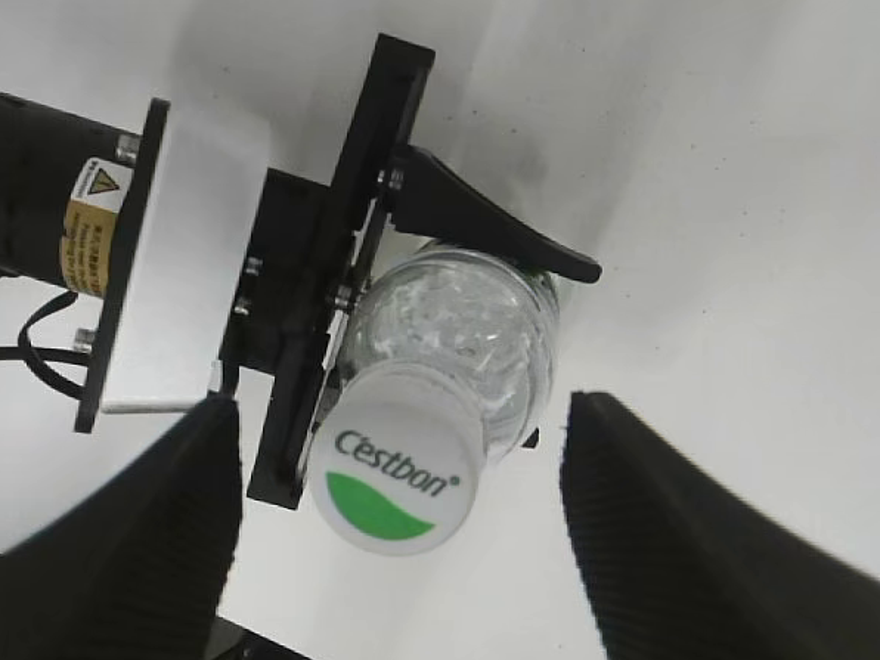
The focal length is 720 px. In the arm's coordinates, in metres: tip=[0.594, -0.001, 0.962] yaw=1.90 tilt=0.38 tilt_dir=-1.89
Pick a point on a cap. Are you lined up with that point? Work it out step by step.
Cap: at (394, 477)
Going straight down, the gripper lands at: (406, 444)
Error right in the image ≈ -0.002 m
Error up in the image ≈ -0.006 m
Image right, in the arm's axes = (cos(yaw), sin(yaw)) = (cos(1.90), sin(1.90)) = (-0.323, 0.946)
Image up, in the arm's axes = (-sin(yaw), cos(yaw)) = (-0.946, -0.323)
Move = error right × image right + error up × image up = -0.002 × (-0.323, 0.946) + (-0.006) × (-0.946, -0.323) = (0.006, 0.000) m
Goal = tip + move = (0.594, -0.001) + (0.006, 0.000) = (0.600, -0.001) m
Length of the move = √(0.006² + 0.000²) = 0.006 m
Lined up (within 0.02 m)? 0.006 < 0.02, so yes
